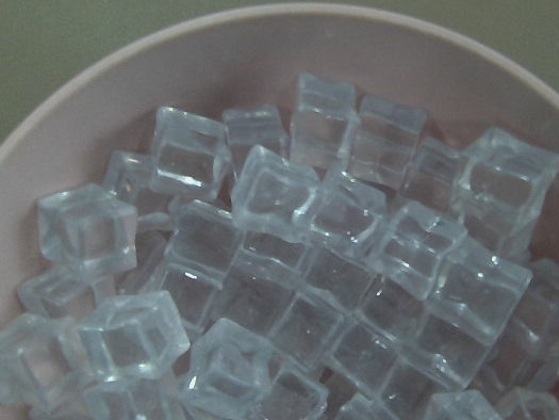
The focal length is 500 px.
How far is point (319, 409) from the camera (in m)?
0.164
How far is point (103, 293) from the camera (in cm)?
15.6
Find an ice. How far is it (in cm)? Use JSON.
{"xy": [86, 226], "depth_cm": 14.8}
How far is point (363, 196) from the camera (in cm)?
16.9
